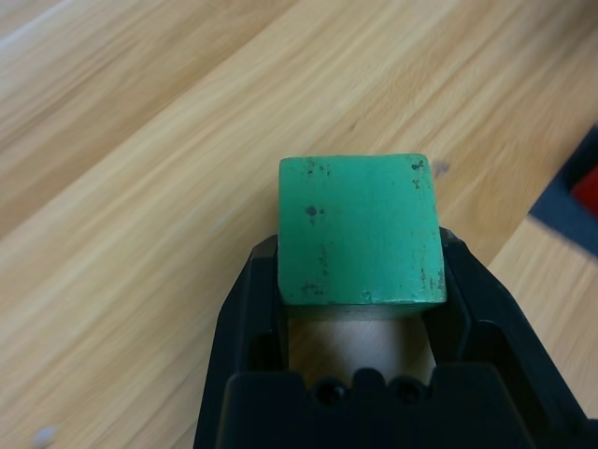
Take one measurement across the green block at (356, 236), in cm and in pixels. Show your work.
Real span ≈ 4.3 cm
Edge pixels: (278, 238), (439, 234)
Span in the image = √((439 - 278)² + (238 - 234)²) = 161 px
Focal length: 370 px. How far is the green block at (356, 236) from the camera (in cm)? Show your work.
Distance = focal length · real span / span in the image = 370 · 4.3 / 161 = 9.9 cm
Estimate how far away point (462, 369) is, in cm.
6.2
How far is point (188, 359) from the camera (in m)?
0.137
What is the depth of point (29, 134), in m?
0.173
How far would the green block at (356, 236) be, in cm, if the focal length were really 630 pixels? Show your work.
Distance = focal length · real span / span in the image = 630 · 4.3 / 161 = 16.8 cm
